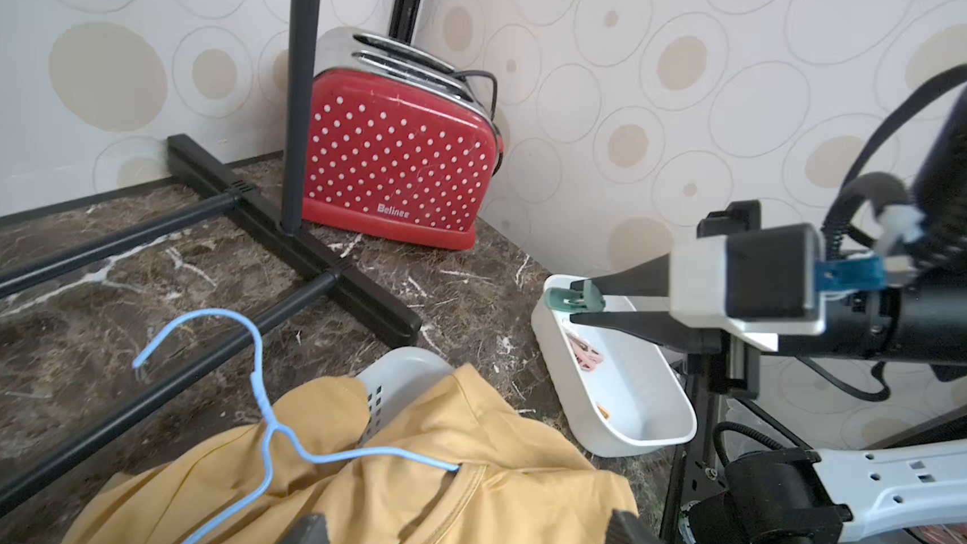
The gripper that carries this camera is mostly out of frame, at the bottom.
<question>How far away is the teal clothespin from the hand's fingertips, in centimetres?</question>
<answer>Approximately 18.7 cm.</answer>
